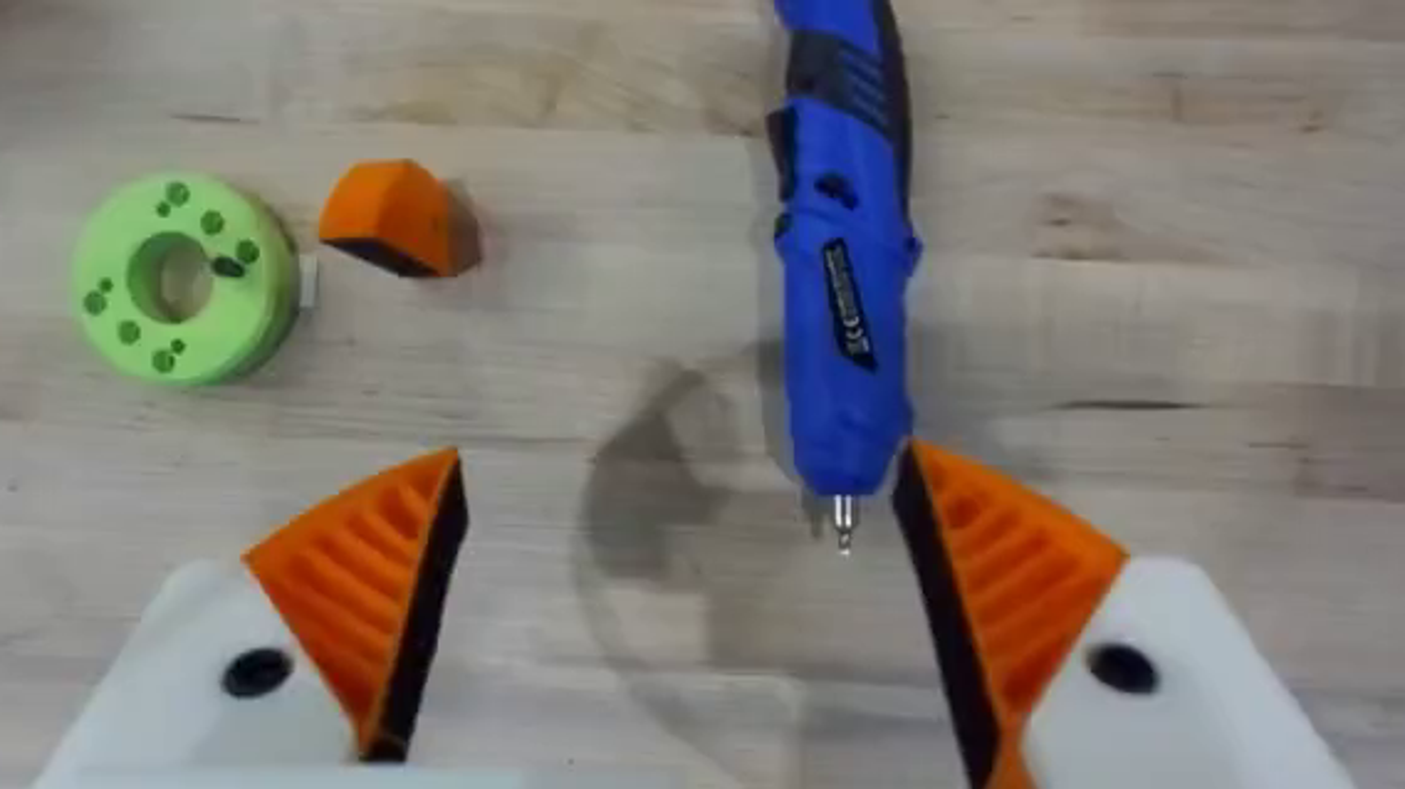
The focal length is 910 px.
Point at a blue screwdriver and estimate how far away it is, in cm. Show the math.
Location: (839, 127)
Endpoints: (785, 279), (916, 269)
Size in pixels = sqrt((916 - 785)^2 + (279 - 269)^2) = 131 px
Real size: about 5.0 cm
Distance from the camera = focal length * real size / size in pixels = 910 * 5.0 / 131 = 34.7 cm
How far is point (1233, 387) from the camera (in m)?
0.37
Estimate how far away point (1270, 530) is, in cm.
36.9
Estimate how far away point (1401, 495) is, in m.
0.37
